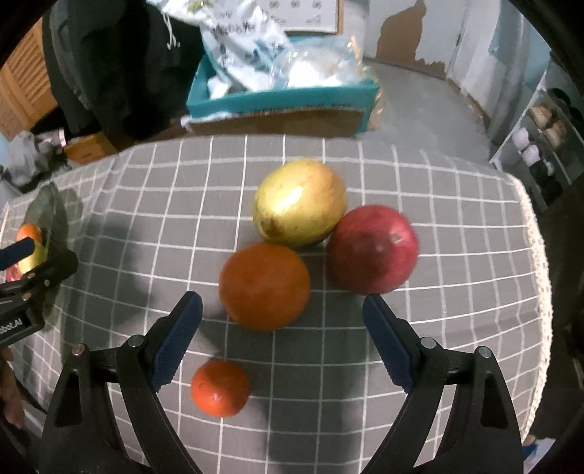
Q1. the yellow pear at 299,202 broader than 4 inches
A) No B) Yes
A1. A

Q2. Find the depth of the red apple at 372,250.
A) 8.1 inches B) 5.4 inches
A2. B

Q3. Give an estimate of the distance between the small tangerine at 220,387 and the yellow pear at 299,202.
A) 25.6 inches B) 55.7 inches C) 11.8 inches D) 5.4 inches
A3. D

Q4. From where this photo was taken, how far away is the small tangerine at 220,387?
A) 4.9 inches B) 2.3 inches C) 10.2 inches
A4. A

